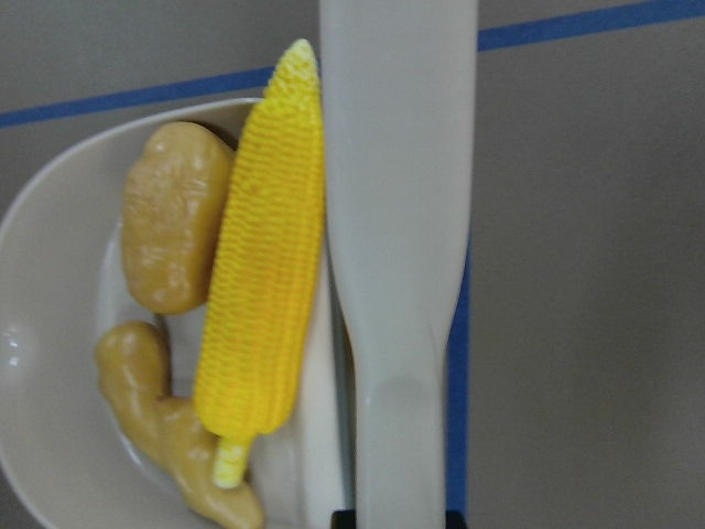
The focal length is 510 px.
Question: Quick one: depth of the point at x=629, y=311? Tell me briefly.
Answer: Depth: 21.7 cm.

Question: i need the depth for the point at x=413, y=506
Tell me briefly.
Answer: Around 12.3 cm.

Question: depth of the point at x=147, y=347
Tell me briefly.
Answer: Maybe 25.8 cm.

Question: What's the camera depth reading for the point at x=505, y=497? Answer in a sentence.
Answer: Its depth is about 23.0 cm.

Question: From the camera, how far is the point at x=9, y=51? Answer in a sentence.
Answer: It's roughly 31.5 cm from the lens.

